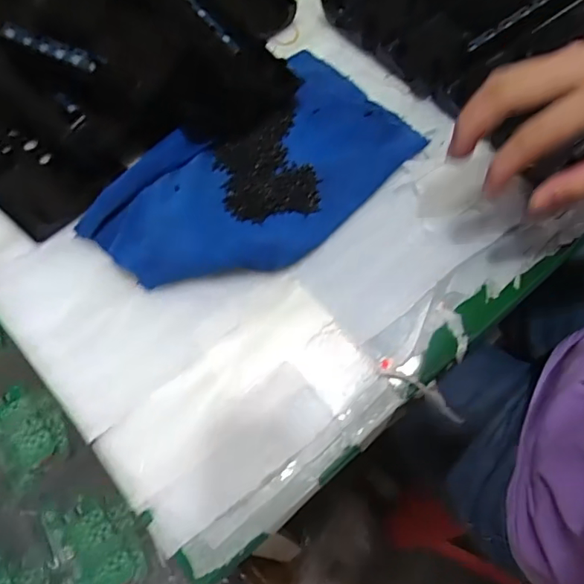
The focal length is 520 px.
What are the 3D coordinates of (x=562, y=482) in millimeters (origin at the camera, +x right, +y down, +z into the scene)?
(224, 158, 403)

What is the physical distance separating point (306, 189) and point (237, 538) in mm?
250

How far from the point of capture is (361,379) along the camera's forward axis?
0.34 meters

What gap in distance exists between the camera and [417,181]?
40.3 centimetres

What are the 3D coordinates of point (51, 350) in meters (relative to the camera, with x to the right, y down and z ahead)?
(-0.162, 0.041, 0.361)

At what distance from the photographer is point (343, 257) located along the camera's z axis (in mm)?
380

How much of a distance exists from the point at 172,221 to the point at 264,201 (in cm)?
6.9

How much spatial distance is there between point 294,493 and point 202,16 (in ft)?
1.33

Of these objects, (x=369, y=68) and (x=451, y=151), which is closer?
(x=451, y=151)

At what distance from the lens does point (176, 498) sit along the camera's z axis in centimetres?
30.5

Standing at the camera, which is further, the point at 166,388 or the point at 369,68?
the point at 369,68

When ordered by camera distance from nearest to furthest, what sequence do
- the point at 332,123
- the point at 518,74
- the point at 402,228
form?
the point at 518,74, the point at 402,228, the point at 332,123

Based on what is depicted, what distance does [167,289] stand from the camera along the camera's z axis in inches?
14.84

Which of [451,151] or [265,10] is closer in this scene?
[451,151]

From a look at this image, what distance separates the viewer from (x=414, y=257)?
0.37 m

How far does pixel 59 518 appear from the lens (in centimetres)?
51.3

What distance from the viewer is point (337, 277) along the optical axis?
37.3 cm

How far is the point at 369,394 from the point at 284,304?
8.6 cm

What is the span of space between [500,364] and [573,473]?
18.0 centimetres

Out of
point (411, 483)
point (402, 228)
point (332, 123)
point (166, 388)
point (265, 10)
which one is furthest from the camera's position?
point (411, 483)

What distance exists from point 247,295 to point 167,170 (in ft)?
0.41

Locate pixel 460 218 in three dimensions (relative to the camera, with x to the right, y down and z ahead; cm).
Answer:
(12.5, -5.3, 38.7)

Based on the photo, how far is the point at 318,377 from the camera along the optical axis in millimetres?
342
